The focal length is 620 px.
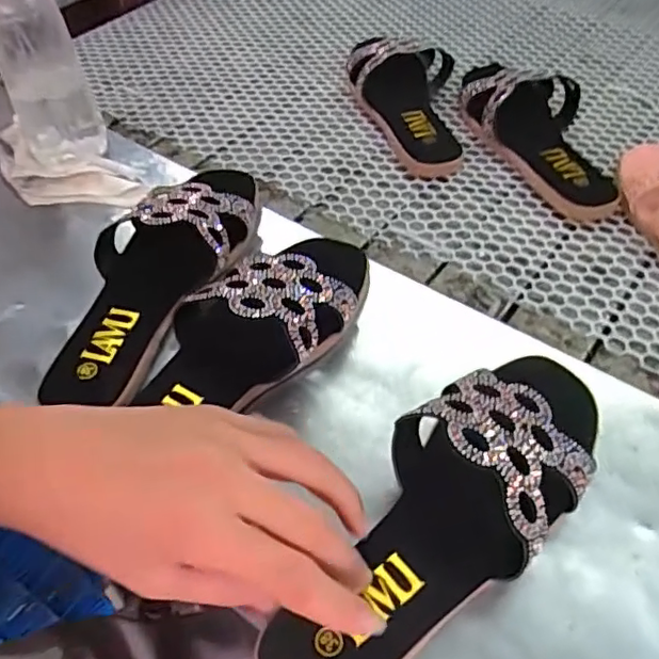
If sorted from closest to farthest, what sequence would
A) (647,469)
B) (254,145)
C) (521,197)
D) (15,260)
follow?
(647,469) < (15,260) < (521,197) < (254,145)

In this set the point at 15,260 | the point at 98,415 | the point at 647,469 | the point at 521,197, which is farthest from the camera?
the point at 521,197

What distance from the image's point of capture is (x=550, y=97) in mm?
631

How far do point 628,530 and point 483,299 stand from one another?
0.199m

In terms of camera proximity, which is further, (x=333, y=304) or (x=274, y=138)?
(x=274, y=138)

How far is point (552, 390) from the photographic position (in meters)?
0.375

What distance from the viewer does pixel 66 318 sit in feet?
1.470

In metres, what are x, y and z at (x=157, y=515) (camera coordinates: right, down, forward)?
(-0.073, 0.079, 0.264)

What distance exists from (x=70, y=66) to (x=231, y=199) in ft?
0.740

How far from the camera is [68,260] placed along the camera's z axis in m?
0.484

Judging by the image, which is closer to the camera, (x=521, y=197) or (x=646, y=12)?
(x=521, y=197)

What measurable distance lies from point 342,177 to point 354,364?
0.739ft

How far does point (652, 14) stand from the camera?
29.36 inches

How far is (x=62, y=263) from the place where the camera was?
0.483 m

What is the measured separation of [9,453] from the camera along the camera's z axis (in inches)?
10.79

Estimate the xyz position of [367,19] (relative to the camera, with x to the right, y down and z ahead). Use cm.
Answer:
(4.8, -39.3, 79.2)

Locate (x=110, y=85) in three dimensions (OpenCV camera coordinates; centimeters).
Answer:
(-25.7, -28.6, 73.2)

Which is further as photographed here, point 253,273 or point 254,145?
point 254,145

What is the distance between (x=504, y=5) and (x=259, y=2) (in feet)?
1.097

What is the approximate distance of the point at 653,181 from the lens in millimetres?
503

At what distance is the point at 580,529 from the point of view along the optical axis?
333mm

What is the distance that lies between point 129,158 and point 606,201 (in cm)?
41.4

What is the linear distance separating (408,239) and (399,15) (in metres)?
0.411
